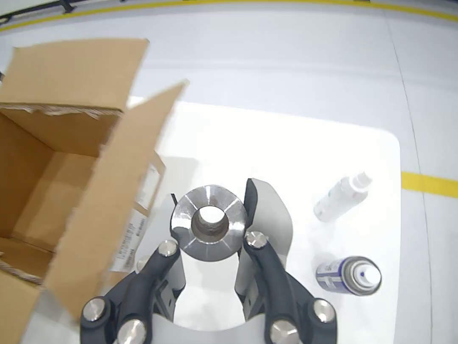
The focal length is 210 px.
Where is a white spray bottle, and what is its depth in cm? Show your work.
Position in the image: (342, 198)
Edge pixels: (335, 184), (351, 208)
Size in pixels = sqrt((351 - 335)**2 + (208 - 184)**2) = 29 px
Real size ~ 3.9 cm
Depth = focal length * real size / size in pixels = 210 * 3.9 / 29 = 28.2 cm
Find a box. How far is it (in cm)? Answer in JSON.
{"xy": [34, 183], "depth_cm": 44.0}
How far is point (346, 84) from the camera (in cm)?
119.5
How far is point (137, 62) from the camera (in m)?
0.28
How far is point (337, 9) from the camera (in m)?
1.49
